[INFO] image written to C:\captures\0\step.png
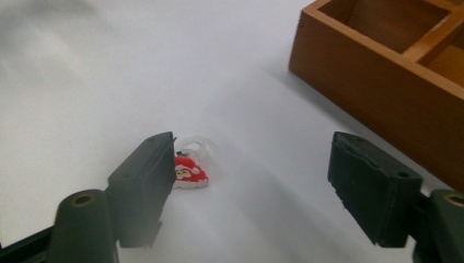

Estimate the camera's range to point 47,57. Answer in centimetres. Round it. around 22 centimeters
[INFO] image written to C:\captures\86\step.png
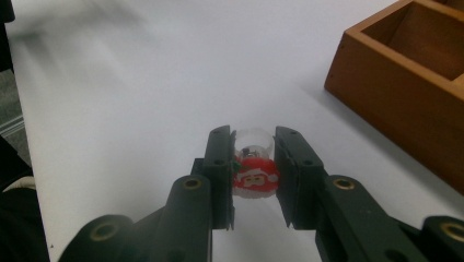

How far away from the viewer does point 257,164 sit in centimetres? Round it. around 8 centimeters
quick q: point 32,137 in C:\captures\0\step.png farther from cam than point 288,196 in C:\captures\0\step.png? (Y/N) Y
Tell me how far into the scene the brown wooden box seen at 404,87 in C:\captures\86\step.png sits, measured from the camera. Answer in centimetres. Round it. around 13 centimeters
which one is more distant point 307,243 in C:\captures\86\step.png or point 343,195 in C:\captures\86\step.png point 307,243 in C:\captures\86\step.png
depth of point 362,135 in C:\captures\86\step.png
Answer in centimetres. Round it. around 16 centimeters
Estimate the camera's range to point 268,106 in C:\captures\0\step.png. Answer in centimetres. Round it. around 17 centimeters
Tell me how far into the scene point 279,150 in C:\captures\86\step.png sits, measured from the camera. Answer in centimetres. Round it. around 9 centimeters
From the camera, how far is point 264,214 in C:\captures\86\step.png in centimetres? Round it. around 14 centimeters
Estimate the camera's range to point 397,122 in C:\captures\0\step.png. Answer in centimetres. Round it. around 14 centimeters
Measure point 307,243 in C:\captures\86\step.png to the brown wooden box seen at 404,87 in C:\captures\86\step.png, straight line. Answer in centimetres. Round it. around 10 centimeters
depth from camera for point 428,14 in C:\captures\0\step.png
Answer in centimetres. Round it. around 15 centimeters
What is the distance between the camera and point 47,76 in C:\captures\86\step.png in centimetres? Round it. around 23 centimeters
